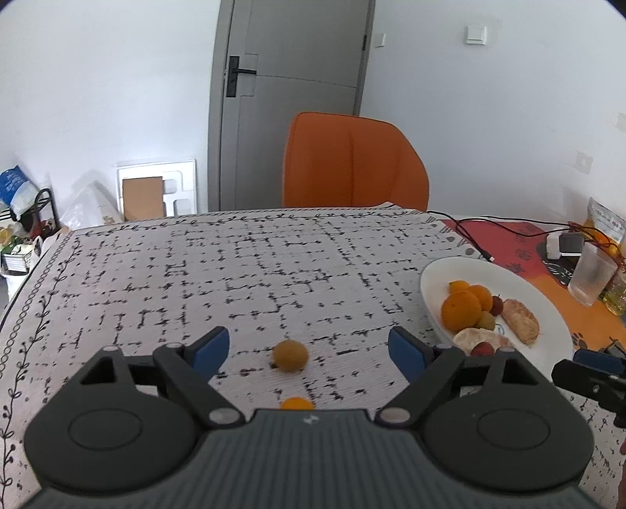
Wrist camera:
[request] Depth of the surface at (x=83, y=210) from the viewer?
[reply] Approx. 1.148 meters
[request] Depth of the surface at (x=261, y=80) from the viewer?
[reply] Approx. 1.347 meters
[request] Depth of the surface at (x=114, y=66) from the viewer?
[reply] Approx. 0.999 meters
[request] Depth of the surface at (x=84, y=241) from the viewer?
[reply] Approx. 0.335 meters
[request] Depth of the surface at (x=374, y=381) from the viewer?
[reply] Approx. 0.222 meters
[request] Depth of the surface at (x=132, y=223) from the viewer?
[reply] Approx. 0.395 meters
